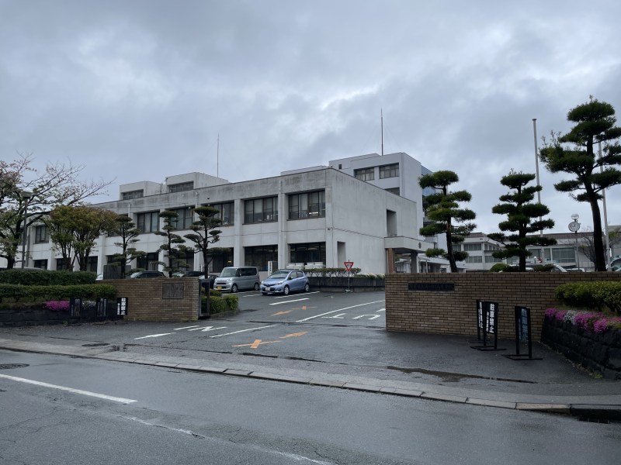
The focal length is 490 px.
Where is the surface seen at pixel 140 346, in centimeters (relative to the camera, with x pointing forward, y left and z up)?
(1346, 465, -313)

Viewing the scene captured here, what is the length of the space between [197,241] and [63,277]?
1315 cm

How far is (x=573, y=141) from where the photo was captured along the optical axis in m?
15.5

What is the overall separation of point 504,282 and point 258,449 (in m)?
10.3

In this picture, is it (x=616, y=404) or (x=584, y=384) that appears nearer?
(x=616, y=404)

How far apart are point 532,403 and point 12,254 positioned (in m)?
28.1

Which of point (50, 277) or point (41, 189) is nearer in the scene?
point (50, 277)

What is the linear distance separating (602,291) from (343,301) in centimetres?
1774

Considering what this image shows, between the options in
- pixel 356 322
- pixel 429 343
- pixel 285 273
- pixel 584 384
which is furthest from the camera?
pixel 285 273

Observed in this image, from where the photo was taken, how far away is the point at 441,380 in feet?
29.0

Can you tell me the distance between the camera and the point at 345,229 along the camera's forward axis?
43.3 meters

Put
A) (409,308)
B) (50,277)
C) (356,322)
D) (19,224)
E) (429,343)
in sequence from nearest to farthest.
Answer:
1. (429,343)
2. (409,308)
3. (356,322)
4. (50,277)
5. (19,224)

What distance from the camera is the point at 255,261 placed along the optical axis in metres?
46.3

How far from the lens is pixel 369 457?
194 inches

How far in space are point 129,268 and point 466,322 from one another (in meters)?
41.7

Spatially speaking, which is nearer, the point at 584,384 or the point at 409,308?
the point at 584,384

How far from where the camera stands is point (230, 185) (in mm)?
47625

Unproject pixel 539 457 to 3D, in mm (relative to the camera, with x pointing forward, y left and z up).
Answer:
(5004, -2329, -2290)

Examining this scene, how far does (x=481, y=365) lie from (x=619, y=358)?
8.72ft

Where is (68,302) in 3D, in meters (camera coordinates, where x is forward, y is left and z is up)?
(19.22, 9.43, -2.74)

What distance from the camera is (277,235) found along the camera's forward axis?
146ft

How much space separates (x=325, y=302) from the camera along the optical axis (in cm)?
2670

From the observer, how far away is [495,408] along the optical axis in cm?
715
